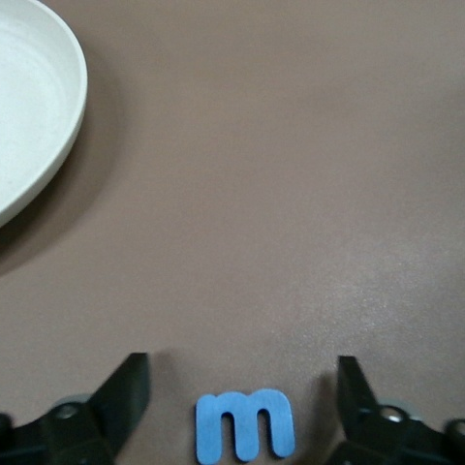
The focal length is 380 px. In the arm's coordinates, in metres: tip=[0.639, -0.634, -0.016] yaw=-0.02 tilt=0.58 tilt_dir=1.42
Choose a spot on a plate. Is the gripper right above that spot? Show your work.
Plate: pixel (19, 63)
Where the gripper would land: (243, 378)
Error right in the image ≈ -0.136 m
Error up in the image ≈ 0.175 m
Image right, in the arm's axes = (cos(yaw), sin(yaw)) = (cos(-0.02), sin(-0.02)) = (1.000, -0.020)
Image up, in the arm's axes = (-sin(yaw), cos(yaw)) = (0.020, 1.000)
Move = error right × image right + error up × image up = -0.136 × (1.000, -0.020) + 0.175 × (0.020, 1.000) = (-0.133, 0.178) m
New position = tip + move = (0.639, -0.634) + (-0.133, 0.178) = (0.506, -0.456) m
Distance to move = √((-0.133)² + 0.178²) = 0.222 m
Lined up (within 0.02 m)? 0.222 ≥ 0.02, so no
